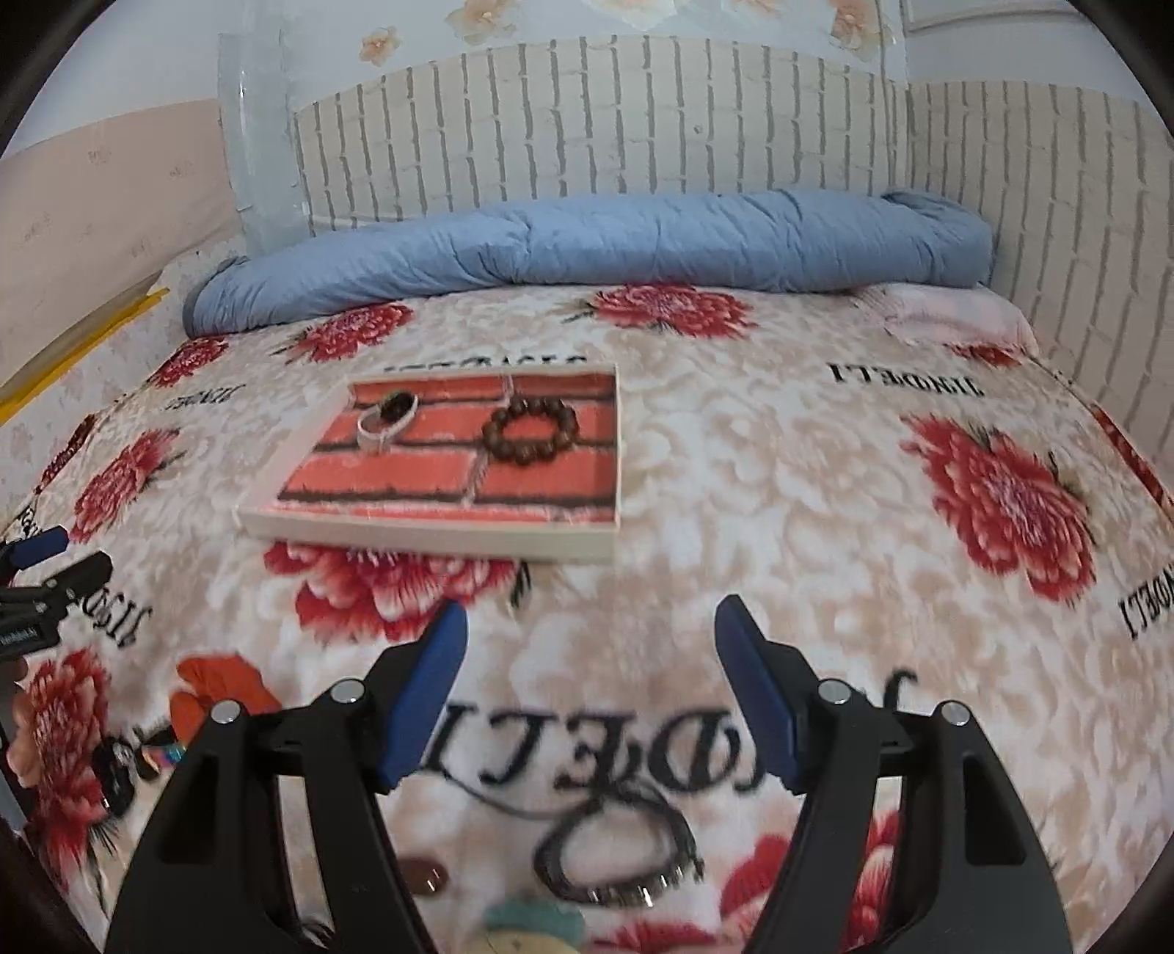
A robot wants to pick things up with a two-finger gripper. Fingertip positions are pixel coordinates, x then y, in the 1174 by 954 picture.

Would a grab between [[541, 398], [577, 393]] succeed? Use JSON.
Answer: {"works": false, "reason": "misses"}

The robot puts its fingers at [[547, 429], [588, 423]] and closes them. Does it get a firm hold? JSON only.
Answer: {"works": true}

